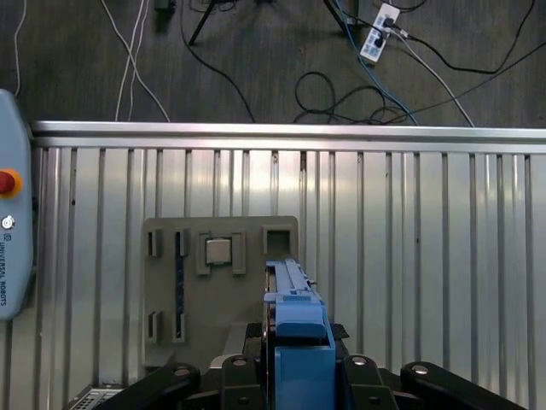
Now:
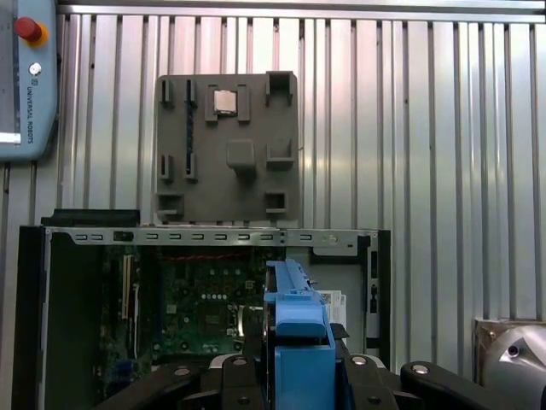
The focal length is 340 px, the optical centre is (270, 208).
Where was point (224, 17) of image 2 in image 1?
[218, 149]
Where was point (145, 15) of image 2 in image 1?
[130, 148]
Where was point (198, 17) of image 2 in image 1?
[188, 150]
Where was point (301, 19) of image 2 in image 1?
[302, 151]
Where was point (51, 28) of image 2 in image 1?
[26, 174]
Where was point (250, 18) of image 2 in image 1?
[246, 150]
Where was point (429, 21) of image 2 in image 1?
[443, 152]
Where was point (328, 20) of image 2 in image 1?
[332, 152]
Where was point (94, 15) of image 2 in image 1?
[74, 148]
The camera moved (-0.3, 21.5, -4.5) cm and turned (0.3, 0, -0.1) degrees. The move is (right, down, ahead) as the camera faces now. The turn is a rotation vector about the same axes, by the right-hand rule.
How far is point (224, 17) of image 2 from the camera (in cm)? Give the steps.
Same point in image 1: (218, 149)
Lens distortion: small
Corrected for the turn = (218, 149) rotated by (-0.3, 0, 0.1) degrees = (218, 151)
Disparity in y = 151 - 17 = 134 px
Pixels from centre = 151 - 208 = -57 px
Depth = (focal length * move down - pixels from centre * move ahead) / disparity = (340 * 21.5 - (-57) * (-4.5)) / 134 = (7310 - 256.5) / 134 = 7053.5 / 134 = 52.6 cm
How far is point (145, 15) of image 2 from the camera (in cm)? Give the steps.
Same point in image 1: (130, 148)
Lens distortion: small
Corrected for the turn = (130, 148) rotated by (-0.3, 0, 0.1) degrees = (130, 150)
Disparity in y = 150 - 15 = 135 px
Pixels from centre = 150 - 208 = -58 px
Depth = (focal length * move down - pixels from centre * move ahead) / disparity = (340 * 21.5 - (-58) * (-4.5)) / 135 = (7310 - 261) / 135 = 7049 / 135 = 52.2 cm
